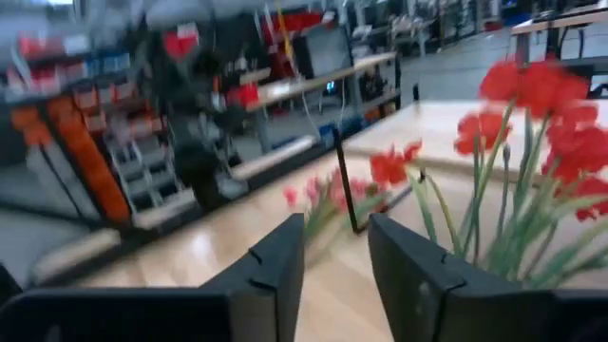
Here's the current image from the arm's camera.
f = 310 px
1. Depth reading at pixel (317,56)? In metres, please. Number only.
2.63
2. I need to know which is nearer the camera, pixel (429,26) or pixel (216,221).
pixel (216,221)
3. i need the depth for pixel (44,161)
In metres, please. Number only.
2.10
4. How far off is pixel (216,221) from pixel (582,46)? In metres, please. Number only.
3.46
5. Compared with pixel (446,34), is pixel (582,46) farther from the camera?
no
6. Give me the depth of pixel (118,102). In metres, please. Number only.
2.04
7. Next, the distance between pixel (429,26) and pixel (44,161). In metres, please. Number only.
5.91
